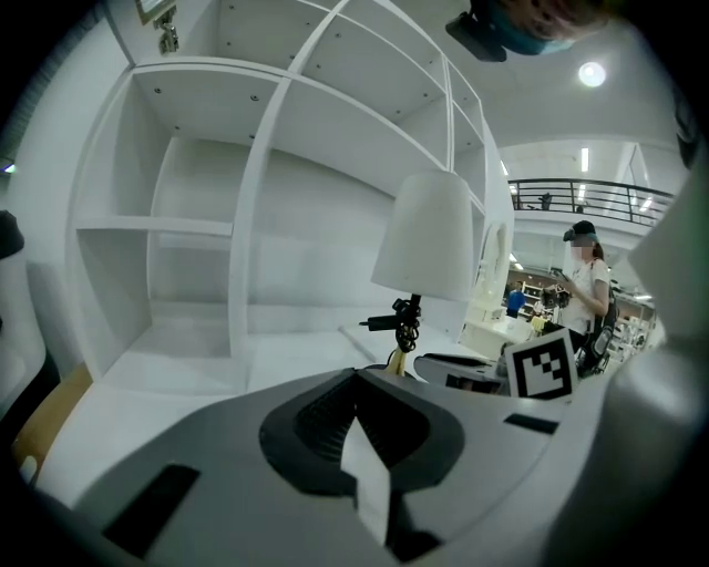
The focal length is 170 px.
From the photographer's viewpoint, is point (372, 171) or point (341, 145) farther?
point (372, 171)

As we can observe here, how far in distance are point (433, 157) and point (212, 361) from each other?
25.77 inches

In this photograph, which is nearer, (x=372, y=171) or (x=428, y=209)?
(x=428, y=209)

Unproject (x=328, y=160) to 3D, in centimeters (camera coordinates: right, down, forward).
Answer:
(-7.1, -34.7, 39.9)

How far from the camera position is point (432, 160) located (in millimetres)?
317

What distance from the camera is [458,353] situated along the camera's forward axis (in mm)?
494

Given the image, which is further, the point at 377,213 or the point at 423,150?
the point at 377,213

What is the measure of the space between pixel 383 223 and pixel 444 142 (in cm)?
33.0

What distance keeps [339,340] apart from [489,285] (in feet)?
4.580

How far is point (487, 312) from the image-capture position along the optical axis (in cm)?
100.3

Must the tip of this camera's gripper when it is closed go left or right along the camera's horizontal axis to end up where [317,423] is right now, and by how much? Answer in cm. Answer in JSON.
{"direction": "left", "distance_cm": 2.6}

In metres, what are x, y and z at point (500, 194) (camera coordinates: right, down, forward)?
(1.395, -0.867, 1.178)

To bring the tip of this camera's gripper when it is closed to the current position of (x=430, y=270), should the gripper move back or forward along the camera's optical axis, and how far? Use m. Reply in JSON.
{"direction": "forward", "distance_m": 0.084}

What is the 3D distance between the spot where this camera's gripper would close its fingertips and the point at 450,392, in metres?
0.058

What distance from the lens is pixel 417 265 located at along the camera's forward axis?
200 millimetres

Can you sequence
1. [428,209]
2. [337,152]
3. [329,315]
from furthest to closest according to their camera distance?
1. [329,315]
2. [337,152]
3. [428,209]

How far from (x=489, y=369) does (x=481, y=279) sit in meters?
1.268

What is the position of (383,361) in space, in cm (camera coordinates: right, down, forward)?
(7.6, 19.7, 40.2)

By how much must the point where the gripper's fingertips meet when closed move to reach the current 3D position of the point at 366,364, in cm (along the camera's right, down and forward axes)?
(2.2, 14.3, 27.6)

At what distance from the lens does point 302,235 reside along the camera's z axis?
463mm

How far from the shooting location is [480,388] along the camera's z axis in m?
0.138

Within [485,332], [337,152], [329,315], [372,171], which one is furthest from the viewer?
[485,332]

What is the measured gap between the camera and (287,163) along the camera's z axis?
0.388m

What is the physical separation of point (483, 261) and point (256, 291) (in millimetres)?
1446

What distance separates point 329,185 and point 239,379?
528mm

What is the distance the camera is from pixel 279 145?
33.5 centimetres

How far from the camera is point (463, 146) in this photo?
51.6 cm
